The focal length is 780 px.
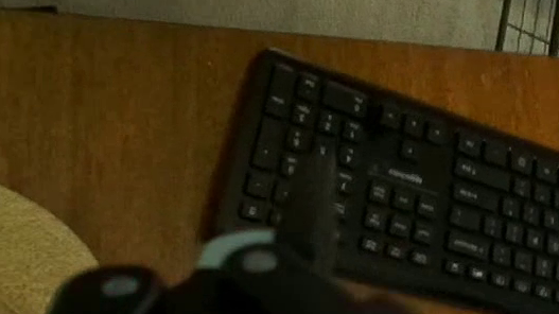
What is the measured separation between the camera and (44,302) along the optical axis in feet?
1.267

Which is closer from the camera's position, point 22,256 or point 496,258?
point 22,256

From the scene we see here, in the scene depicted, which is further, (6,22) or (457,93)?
(457,93)

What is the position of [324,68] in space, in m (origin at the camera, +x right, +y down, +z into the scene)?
(0.032, -0.062, 0.545)

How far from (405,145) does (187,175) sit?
0.501 ft

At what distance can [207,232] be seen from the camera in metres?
0.506

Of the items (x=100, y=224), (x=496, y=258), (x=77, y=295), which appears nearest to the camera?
(x=77, y=295)

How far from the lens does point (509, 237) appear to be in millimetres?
556

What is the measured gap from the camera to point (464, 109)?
1.933ft

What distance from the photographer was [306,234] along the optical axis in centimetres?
12.8

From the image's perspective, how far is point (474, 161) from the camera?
56.5 cm

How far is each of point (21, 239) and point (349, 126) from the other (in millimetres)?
223

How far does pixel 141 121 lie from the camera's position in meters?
0.512

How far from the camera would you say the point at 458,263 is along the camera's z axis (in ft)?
1.759

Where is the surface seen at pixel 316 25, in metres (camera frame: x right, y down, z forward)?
(0.069, -0.241, 1.423)

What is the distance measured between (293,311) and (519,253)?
0.486 meters

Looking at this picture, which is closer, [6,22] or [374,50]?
[6,22]

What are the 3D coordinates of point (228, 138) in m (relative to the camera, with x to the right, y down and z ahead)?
(-0.033, -0.013, 0.527)

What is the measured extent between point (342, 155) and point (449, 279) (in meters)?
0.114

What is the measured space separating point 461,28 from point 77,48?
1144 mm

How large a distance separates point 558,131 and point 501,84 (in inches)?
2.51

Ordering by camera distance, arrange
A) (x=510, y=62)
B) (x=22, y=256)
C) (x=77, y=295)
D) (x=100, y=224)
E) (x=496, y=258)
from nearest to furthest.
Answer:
(x=77, y=295) < (x=22, y=256) < (x=100, y=224) < (x=496, y=258) < (x=510, y=62)

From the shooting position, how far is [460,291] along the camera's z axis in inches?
21.06
